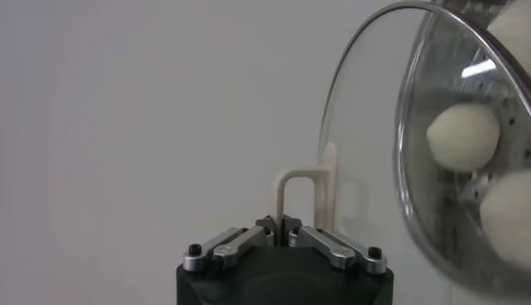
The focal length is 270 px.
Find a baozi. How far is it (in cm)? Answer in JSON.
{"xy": [463, 137], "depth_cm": 28.3}
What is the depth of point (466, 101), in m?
0.30
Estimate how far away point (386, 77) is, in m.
0.52
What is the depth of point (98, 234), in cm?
56.0
